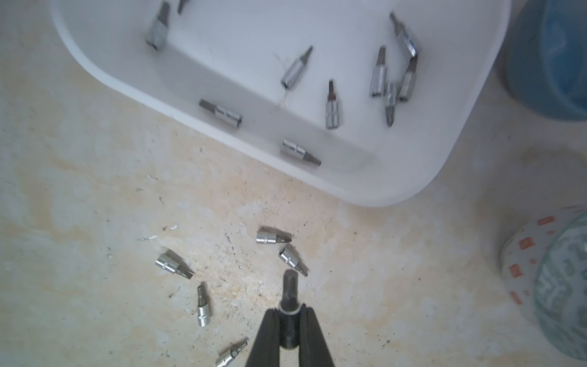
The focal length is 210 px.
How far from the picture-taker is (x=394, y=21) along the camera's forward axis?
173mm

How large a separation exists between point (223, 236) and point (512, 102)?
0.29m

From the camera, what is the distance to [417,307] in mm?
208

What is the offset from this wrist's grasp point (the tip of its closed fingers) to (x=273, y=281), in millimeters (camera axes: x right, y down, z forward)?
(-16, 30, 104)

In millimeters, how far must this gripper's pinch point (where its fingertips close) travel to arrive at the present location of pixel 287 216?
102

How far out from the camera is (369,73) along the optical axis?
0.18m

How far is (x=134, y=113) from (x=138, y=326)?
186 mm

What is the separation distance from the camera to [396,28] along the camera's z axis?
174mm

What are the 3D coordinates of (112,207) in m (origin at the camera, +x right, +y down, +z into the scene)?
(-0.160, 0.013, 0.186)

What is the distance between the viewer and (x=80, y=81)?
0.17 meters

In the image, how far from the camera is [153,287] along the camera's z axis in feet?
0.64

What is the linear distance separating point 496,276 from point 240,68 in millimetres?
309

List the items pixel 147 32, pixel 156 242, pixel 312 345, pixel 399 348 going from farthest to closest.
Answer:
pixel 399 348 > pixel 156 242 > pixel 147 32 > pixel 312 345

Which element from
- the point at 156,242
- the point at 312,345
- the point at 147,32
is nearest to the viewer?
the point at 312,345

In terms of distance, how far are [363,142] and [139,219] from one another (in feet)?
0.70

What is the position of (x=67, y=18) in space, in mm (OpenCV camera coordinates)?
(-112, -82, 104)

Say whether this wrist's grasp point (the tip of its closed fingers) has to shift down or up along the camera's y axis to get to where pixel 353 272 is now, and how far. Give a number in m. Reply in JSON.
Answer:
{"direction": "down", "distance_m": 0.022}

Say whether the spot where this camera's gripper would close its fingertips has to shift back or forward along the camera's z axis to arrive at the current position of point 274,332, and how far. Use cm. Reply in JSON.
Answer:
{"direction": "back", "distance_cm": 1.9}

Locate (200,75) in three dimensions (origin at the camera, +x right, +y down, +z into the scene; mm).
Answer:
(-75, -92, 173)

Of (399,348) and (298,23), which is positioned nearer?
(298,23)

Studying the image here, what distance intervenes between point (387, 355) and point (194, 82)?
1.003 ft

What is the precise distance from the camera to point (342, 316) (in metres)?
0.20

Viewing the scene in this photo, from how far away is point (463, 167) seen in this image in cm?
19.4

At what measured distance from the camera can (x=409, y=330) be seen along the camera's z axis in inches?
8.28

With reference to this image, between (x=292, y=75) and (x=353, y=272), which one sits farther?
(x=353, y=272)

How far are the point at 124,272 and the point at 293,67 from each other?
0.23m
